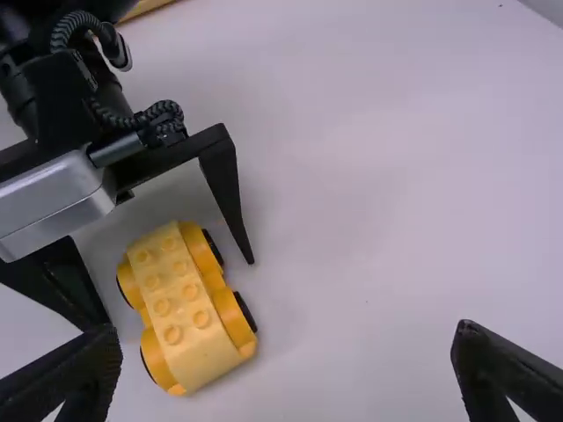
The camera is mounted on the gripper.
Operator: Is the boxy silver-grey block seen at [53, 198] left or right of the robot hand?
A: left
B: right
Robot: A
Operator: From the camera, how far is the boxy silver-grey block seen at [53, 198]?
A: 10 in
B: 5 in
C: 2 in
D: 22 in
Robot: B
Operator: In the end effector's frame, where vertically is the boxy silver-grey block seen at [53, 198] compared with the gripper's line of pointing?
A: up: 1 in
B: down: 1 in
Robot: A
